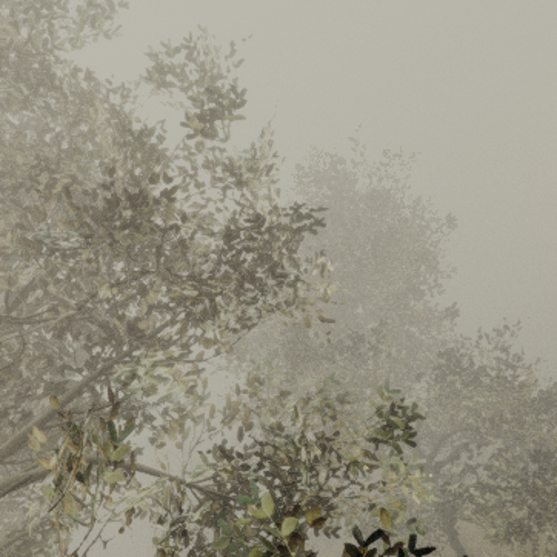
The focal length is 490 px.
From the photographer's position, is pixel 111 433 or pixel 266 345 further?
pixel 266 345

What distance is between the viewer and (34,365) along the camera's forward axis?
6.78 metres

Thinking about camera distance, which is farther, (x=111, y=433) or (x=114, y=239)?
(x=114, y=239)

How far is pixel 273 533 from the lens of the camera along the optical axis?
4.15 m

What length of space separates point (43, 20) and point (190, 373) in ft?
17.3

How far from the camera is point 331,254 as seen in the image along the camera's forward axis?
59.3ft

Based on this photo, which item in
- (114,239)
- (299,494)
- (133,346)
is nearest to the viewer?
(114,239)

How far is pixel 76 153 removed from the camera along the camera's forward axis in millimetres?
7069

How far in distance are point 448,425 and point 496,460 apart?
4.97 meters

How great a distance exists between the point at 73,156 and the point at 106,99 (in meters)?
1.29

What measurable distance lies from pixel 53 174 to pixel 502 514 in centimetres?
1520

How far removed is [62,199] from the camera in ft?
21.6

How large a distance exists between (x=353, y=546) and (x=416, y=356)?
19.9 m

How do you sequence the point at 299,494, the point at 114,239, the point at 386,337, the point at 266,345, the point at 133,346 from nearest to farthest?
the point at 114,239 < the point at 133,346 < the point at 299,494 < the point at 386,337 < the point at 266,345

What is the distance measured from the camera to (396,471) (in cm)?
749

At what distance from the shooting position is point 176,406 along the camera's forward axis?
28.9 ft

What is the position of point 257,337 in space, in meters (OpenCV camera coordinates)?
(-0.99, 2.27, 20.04)

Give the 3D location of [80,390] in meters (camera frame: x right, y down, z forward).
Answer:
(-2.83, 1.55, 6.78)

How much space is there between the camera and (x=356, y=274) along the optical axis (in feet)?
61.7

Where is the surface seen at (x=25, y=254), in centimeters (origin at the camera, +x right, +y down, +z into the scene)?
(-321, -31, 581)

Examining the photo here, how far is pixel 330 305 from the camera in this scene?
883 inches
